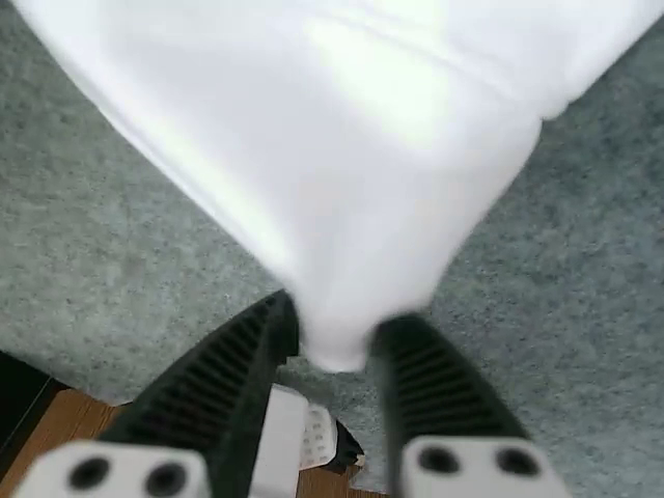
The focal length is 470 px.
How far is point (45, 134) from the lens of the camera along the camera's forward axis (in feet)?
0.55

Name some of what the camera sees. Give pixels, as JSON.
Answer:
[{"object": "white shirt", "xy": [363, 125]}]

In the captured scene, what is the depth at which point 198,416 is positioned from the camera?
0.09 metres

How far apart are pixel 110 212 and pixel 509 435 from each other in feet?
0.53

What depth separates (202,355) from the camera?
104 mm

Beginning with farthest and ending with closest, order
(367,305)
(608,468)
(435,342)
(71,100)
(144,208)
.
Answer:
(608,468), (144,208), (71,100), (367,305), (435,342)

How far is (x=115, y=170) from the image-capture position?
6.78 inches

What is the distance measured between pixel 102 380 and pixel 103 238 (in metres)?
0.10

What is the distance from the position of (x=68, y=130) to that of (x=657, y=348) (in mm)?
245

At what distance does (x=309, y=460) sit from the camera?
0.752ft

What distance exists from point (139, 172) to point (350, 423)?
0.553 ft

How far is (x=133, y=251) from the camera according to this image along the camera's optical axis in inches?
7.68

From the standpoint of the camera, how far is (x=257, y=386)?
0.335 feet

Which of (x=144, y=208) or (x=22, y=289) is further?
(x=22, y=289)

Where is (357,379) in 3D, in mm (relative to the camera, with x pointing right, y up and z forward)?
(15, -66, 231)

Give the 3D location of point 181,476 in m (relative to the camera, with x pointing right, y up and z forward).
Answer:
(-0.022, -0.036, 0.072)

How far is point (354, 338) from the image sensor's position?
13.0cm

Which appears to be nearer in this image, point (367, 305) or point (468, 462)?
point (468, 462)
